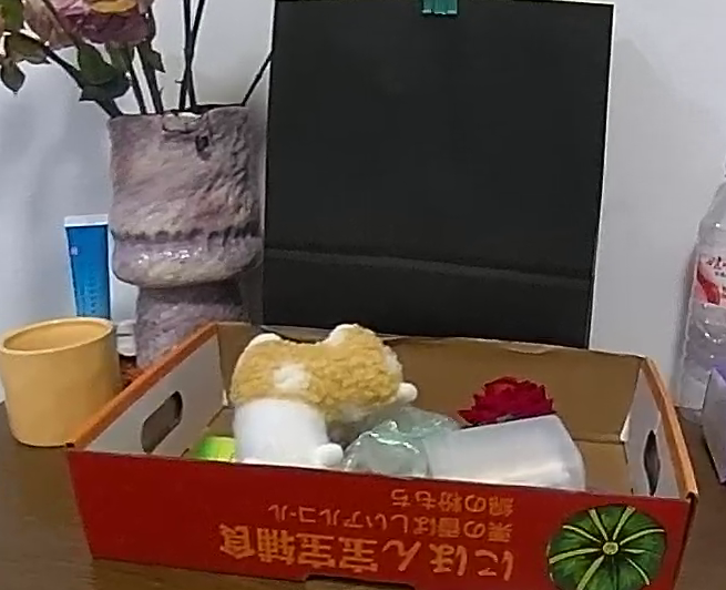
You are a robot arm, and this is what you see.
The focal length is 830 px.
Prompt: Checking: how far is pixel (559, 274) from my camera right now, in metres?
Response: 0.590 m or so.

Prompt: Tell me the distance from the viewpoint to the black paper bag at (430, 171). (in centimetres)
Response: About 60.6 cm from the camera.

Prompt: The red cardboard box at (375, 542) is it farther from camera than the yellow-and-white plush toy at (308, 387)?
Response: no

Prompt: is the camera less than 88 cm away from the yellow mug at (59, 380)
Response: yes

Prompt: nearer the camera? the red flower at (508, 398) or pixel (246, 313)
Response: Going with the red flower at (508, 398).

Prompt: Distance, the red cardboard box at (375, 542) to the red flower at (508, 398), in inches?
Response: Somewhere around 6.0 in.

